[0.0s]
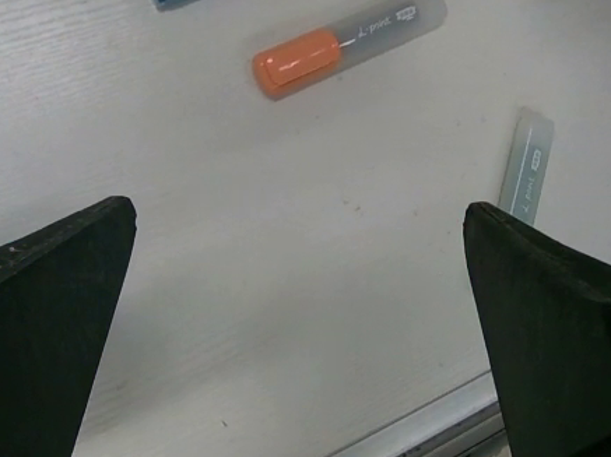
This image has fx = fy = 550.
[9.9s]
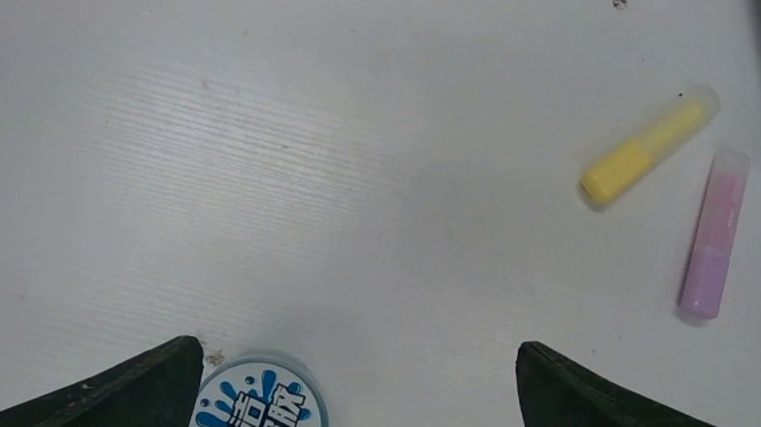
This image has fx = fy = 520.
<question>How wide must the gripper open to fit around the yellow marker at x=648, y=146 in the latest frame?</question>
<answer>2.2 centimeters.</answer>
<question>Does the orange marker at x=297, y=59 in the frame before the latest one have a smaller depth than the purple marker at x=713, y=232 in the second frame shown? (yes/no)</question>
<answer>Yes.</answer>
